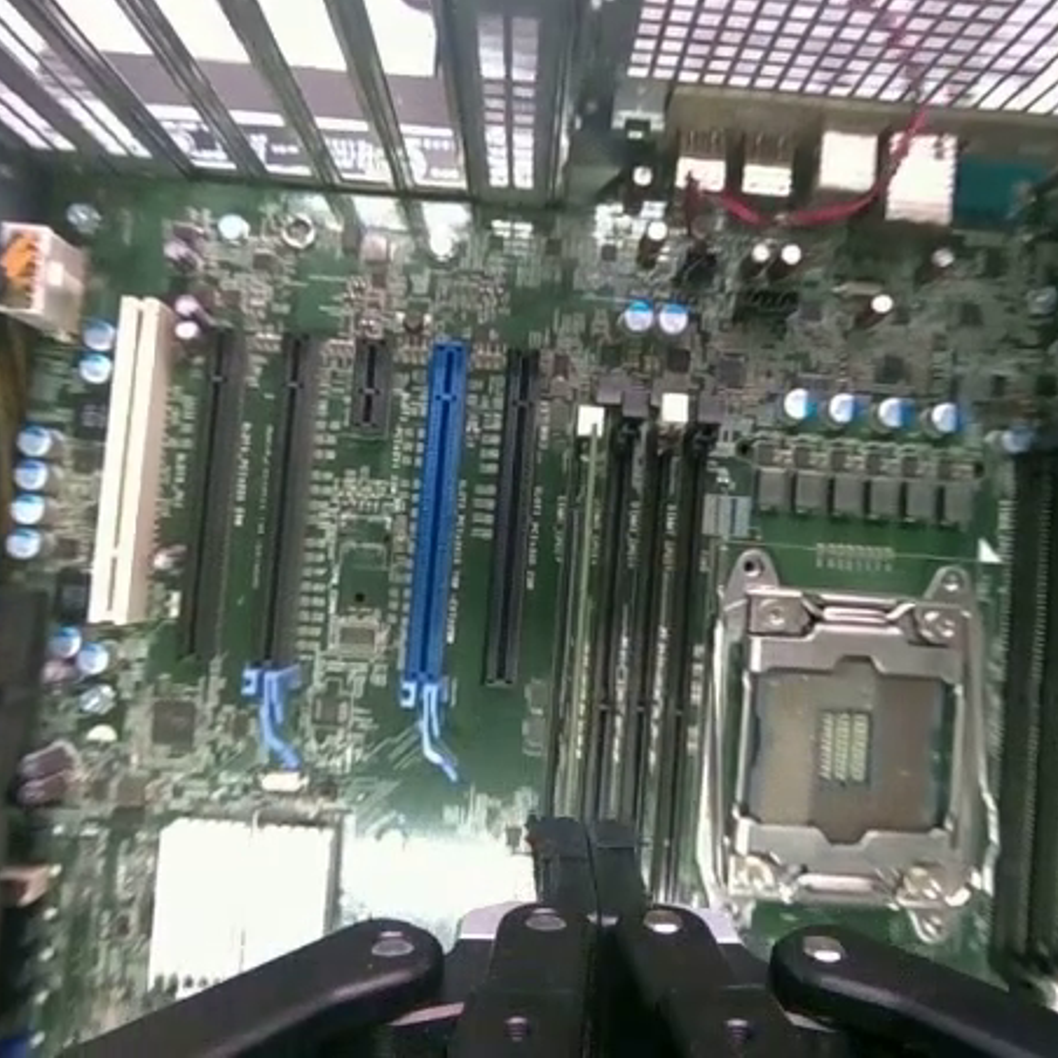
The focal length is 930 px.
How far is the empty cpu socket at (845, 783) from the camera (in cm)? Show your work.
Actual size ≈ 8.4 cm
Opposite edges: (835, 904), (863, 594)
Size in pixels = sqrt((863 - 835)^2 + (904 - 594)^2) = 311 px
Distance from the camera = focal length * actual size / size in pixels = 930 * 8.4 / 311 = 25.1 cm
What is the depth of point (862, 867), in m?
0.248
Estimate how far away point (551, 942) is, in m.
0.096
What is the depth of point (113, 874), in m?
0.247
